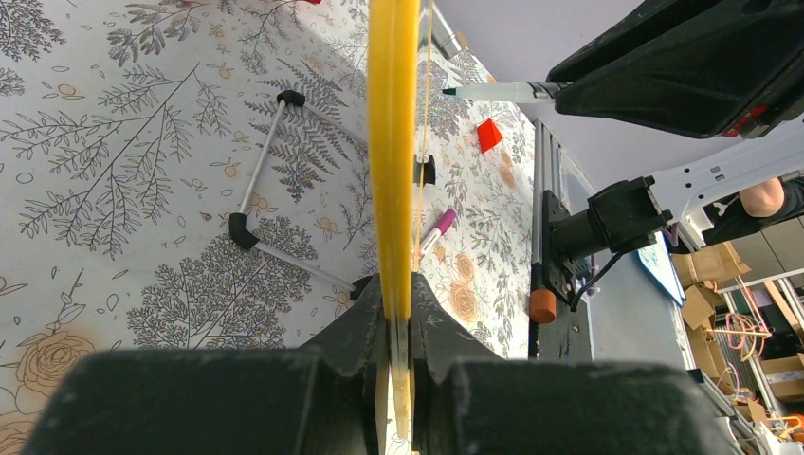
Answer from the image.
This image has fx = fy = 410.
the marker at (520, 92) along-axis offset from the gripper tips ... 9.7 cm
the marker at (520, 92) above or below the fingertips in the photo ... above
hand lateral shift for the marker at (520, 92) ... right by 5.9 cm
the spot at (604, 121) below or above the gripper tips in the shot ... above
